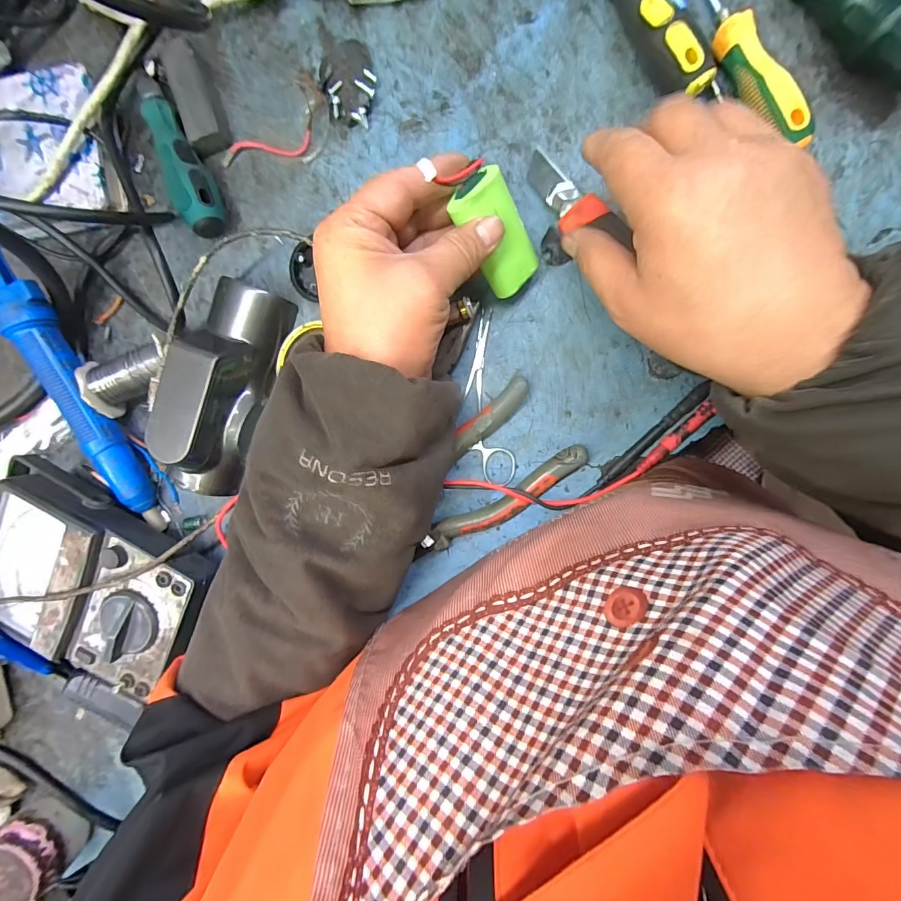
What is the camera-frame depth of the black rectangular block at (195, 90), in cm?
30.9
